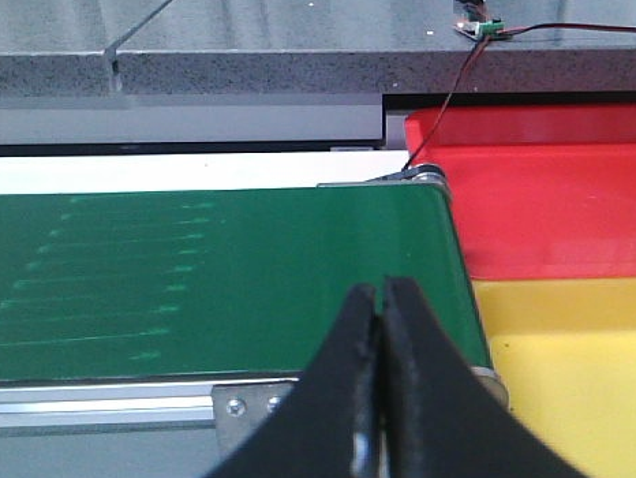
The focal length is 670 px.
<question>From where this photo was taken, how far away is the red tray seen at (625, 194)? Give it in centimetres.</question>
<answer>About 51.3 centimetres</answer>
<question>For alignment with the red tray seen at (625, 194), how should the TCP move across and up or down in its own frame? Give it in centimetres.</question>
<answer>Right by 19.0 centimetres and down by 14.0 centimetres</answer>
